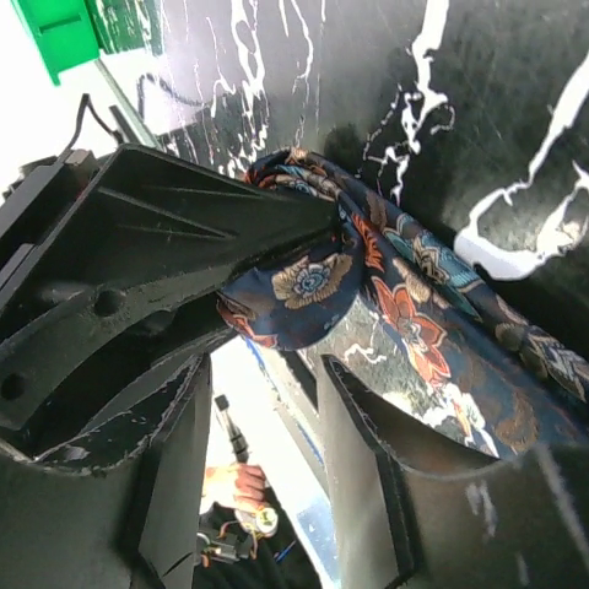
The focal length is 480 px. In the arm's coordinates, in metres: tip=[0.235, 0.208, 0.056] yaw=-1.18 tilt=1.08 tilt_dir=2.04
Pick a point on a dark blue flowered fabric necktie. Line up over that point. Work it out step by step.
Dark blue flowered fabric necktie: pixel (533, 392)
Going straight down, the gripper lands at: (380, 306)
Offset right in the image ≈ 0.052 m
Offset up in the image ≈ 0.032 m, after correcting for the viewing angle (in raw pixels, the point is below the landing spot)
Image right, in the arm's axes = (cos(yaw), sin(yaw)) = (cos(-1.18), sin(-1.18)) = (0.381, -0.925)
Image up, in the arm's axes = (-sin(yaw), cos(yaw)) = (0.925, 0.381)
Move = offset right * image right + offset up * image up = 0.052 * (0.381, -0.925) + 0.032 * (0.925, 0.381) = (0.049, -0.036) m
New position = tip + move = (0.235, 0.208) + (0.049, -0.036) = (0.284, 0.172) m
Distance to move = sqrt(0.049^2 + (-0.036)^2) = 0.061 m
Lined up to begin with (within 0.02 m)? 0.061 >= 0.02, so no
